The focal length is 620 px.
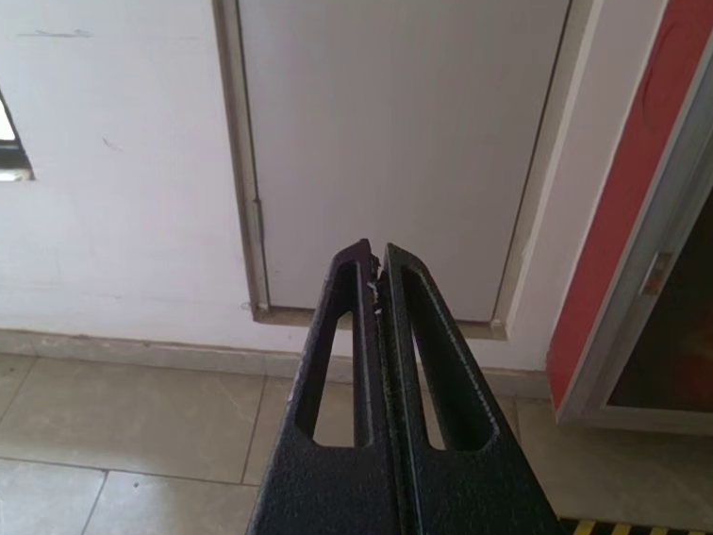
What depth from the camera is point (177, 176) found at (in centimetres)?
114.2

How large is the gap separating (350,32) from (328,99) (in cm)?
12.0

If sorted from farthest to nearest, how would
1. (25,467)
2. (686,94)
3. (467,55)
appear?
(25,467)
(467,55)
(686,94)

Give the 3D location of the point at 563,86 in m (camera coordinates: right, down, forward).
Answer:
(0.331, -0.292, 1.013)

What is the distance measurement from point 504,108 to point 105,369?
111.3 cm

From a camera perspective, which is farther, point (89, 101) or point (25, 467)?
point (25, 467)

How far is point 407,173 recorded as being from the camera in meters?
1.145

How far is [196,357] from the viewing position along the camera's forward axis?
4.829ft

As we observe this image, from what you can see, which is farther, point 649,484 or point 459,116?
point 649,484

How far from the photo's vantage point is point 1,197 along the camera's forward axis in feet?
3.956

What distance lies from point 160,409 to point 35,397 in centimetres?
31.5

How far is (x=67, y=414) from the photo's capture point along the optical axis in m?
1.396

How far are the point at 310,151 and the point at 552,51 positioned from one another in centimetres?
43.2

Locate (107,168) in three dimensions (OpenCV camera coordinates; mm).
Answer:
(-474, -189, 1143)

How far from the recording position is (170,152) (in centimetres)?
110.9

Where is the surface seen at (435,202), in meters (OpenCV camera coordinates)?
(0.148, -0.125, 1.182)

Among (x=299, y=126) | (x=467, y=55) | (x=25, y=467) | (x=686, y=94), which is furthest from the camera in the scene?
(x=25, y=467)

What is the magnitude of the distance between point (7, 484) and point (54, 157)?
71.5 centimetres

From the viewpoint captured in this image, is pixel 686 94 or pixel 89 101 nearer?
pixel 686 94

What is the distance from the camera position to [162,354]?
4.837ft

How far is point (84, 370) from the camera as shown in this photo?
1.494 m

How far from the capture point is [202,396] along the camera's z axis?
1447mm

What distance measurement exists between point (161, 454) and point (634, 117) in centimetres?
113.4
